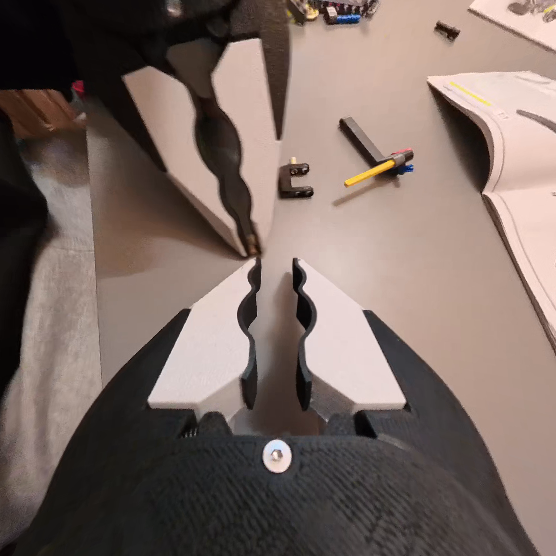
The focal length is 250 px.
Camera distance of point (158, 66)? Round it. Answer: I'd estimate 12cm.
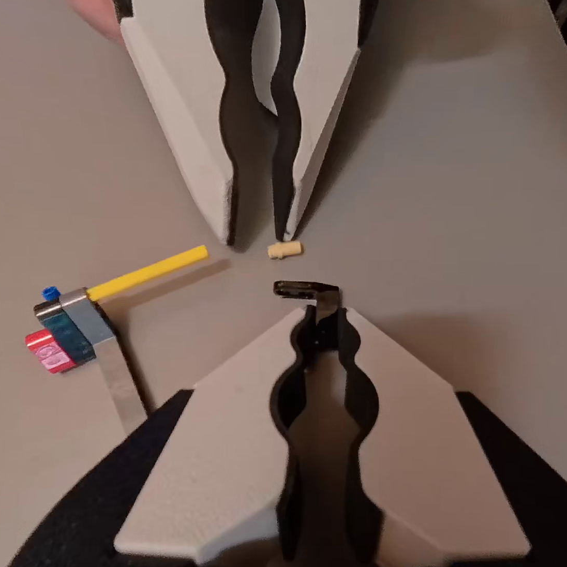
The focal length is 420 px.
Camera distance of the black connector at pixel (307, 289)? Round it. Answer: I'd estimate 15cm.
